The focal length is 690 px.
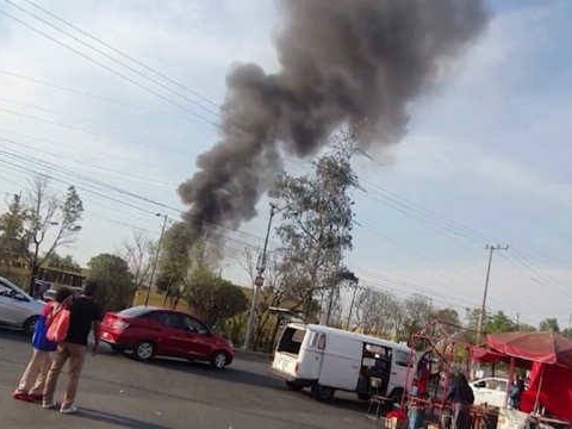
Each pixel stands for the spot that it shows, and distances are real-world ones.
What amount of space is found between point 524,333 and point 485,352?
4.44ft

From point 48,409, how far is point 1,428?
138 cm

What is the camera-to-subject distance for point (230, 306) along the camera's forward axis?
32305 millimetres

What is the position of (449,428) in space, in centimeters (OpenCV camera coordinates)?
(328, 429, 1387)

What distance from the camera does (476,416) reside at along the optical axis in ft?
47.4

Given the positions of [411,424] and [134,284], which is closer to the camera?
[411,424]

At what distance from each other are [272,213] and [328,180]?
3295 millimetres

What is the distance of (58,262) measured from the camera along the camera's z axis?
43.5 m

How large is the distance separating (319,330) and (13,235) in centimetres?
2383

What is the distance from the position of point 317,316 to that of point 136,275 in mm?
10041

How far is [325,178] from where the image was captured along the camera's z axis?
34.6 meters

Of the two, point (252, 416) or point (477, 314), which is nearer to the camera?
point (252, 416)

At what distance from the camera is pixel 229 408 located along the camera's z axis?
1210 centimetres

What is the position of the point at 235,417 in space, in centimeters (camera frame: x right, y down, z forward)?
(-81, 326, 1115)

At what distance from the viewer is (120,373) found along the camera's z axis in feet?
44.8

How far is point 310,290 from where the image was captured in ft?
111

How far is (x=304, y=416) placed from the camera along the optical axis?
13.5 metres

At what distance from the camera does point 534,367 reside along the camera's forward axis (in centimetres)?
1485

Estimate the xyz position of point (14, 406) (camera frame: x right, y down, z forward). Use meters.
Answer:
(-3.25, 2.31, 8.35)

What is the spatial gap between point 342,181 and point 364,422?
20.5 m

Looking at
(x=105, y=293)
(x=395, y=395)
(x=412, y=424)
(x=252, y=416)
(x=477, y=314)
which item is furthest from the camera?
(x=477, y=314)

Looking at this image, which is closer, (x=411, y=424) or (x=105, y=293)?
(x=411, y=424)

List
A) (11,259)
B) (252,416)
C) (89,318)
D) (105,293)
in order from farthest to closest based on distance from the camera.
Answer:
(11,259) > (105,293) > (252,416) > (89,318)
